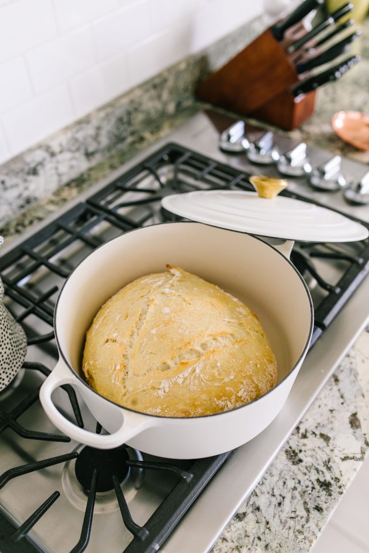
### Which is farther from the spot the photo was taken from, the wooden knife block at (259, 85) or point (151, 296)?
the wooden knife block at (259, 85)

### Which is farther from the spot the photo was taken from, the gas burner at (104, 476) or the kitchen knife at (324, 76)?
the kitchen knife

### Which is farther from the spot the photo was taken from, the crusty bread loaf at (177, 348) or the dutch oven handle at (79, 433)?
the crusty bread loaf

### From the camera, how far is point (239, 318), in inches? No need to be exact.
33 inches

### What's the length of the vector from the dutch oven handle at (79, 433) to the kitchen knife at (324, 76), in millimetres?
739 millimetres

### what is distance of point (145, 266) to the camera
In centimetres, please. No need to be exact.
92 centimetres

